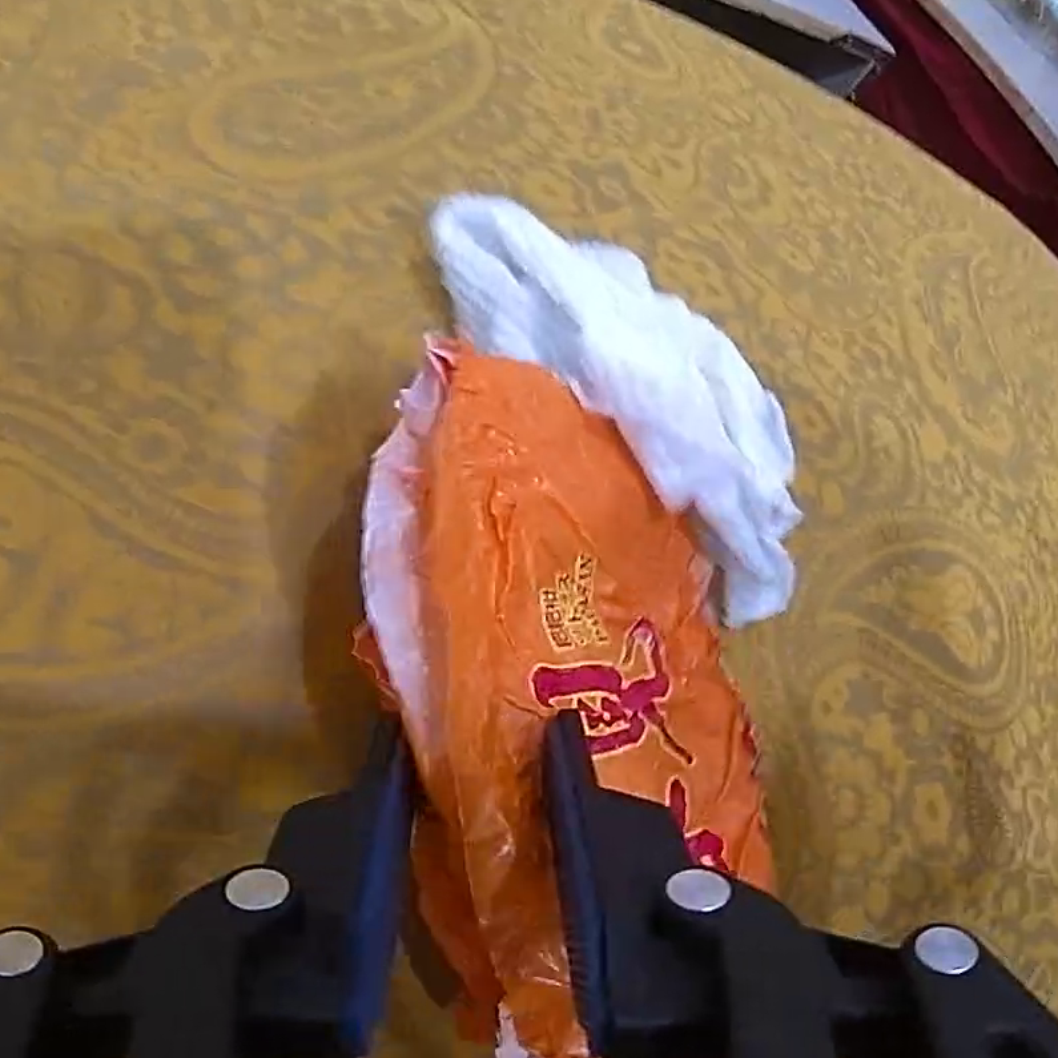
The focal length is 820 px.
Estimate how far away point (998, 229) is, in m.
0.37
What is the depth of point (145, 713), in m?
0.14
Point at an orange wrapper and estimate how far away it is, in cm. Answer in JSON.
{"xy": [582, 668], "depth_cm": 13.2}
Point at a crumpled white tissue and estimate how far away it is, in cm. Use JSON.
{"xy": [662, 375], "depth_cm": 16.9}
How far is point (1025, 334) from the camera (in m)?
0.32
